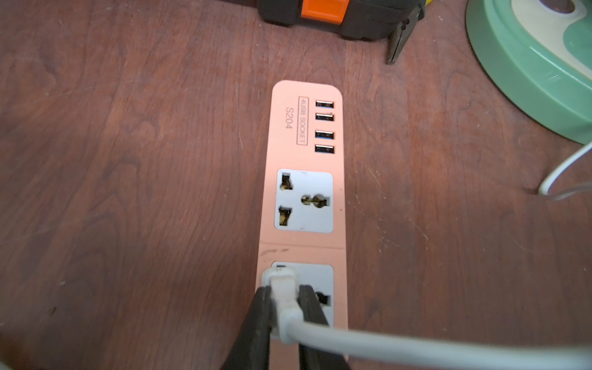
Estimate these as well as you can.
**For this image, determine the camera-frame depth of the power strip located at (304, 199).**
About 6.1 inches.

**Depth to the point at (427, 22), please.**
About 8.6 inches.

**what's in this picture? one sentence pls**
Black gripper fingers hold a white plug at the lower socket of a pink power strip on a brown wood-grain surface, with a black and orange case and a green and cream object at the edges.

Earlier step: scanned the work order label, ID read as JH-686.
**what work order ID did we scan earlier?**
The work order ID was JH-686.

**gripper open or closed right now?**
The gripper is closed on something.

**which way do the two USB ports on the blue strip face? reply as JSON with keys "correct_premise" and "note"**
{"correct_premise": false, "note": "The strip is pink, not blue, and it has four USB ports on its top face."}

